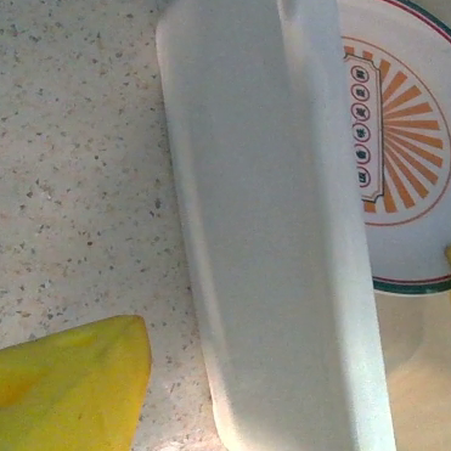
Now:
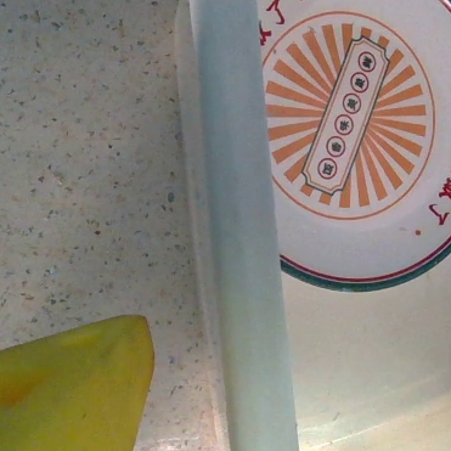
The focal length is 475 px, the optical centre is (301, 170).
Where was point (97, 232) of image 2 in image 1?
[89, 243]
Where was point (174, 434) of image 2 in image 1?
[176, 430]
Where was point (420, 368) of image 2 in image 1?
[385, 341]
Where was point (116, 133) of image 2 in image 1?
[101, 144]
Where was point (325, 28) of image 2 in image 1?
hidden
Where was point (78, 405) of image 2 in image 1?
on the gripper
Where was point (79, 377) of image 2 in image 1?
on the gripper
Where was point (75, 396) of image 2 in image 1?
on the gripper
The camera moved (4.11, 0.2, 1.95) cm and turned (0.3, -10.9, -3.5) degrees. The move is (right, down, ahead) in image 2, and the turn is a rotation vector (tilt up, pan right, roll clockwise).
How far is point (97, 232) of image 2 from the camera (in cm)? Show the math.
Match in image 1: (89, 243)
Lens distortion: small
Without the rotation = (89, 243) rotated by (-0.3, 10.9, 3.5) degrees = (186, 231)
Parallax in x = 186 - 97 = 89 px
Pixels from centre = 186 - 301 = -115 px
Depth = (focal length * move right - pixels from centre * move ahead) / parallax = (475 * 4.11 - (-115) * 1.95) / 89 = (1952.25 - (-224.25)) / 89 = 2176.5 / 89 = 24.5 cm
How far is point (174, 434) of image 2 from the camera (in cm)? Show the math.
Match in image 1: (176, 430)
Lens distortion: small
Without the rotation = (176, 430) rotated by (-0.3, 10.9, 3.5) degrees = (254, 419)
Parallax in x = 254 - 174 = 80 px
Pixels from centre = 254 - 301 = -47 px
Depth = (focal length * move right - pixels from centre * move ahead) / parallax = (475 * 4.11 - (-47) * 1.95) / 80 = (1952.25 - (-91.65)) / 80 = 2043.9 / 80 = 25.5 cm
